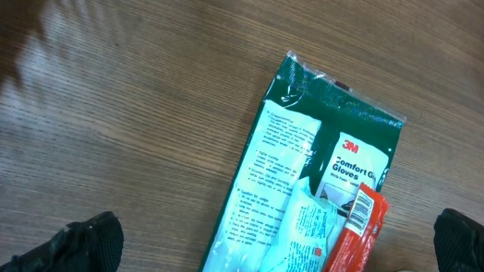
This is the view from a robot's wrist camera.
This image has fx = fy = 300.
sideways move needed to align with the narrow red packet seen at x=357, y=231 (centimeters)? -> 5.9 centimeters to the right
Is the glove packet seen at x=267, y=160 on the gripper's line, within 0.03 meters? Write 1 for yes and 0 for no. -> 0
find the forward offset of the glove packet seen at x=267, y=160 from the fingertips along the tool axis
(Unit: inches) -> 5.2 inches
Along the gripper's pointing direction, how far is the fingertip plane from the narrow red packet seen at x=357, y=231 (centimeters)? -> 9.3 centimeters
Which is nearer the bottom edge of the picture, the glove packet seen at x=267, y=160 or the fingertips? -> the fingertips
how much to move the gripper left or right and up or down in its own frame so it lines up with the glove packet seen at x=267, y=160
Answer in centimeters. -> 0.9 centimeters to the left, then 6.2 centimeters down
